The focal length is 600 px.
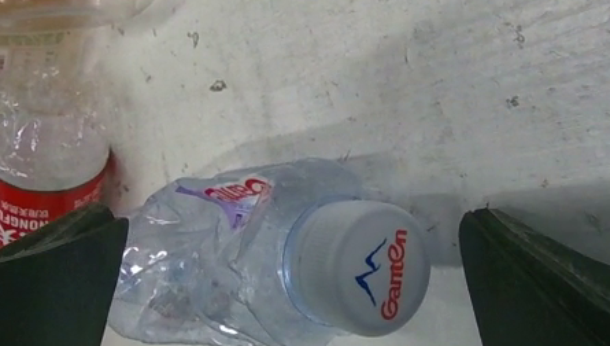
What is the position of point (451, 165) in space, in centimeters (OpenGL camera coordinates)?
(3.9, 0.2, -15.7)

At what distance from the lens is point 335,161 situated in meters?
0.19

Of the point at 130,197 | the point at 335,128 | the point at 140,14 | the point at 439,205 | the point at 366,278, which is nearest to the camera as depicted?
the point at 366,278

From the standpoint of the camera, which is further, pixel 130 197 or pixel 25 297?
pixel 130 197

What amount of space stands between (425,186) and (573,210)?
41 millimetres

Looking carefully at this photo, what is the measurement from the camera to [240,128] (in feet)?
0.74

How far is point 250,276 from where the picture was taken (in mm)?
156

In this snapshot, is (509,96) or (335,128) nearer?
(509,96)

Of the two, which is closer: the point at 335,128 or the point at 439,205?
the point at 439,205

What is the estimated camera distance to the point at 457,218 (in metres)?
0.16

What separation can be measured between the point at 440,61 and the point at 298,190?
1.98 inches

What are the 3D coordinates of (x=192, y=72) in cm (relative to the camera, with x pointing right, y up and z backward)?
(-4.6, 4.2, -24.4)

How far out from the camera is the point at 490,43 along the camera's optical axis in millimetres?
142

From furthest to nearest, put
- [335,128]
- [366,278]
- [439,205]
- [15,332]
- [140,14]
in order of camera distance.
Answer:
[140,14] > [335,128] > [439,205] > [366,278] > [15,332]

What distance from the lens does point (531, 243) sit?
11.5 cm

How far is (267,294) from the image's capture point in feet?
0.50

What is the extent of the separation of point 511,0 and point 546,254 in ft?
0.20

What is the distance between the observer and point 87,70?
32.2 cm

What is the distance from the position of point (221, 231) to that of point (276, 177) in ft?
0.07

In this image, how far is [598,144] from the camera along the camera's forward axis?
12.8 cm

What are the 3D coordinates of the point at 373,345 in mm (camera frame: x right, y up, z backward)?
(22, -55, -194)

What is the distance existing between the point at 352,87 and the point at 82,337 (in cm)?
10.0
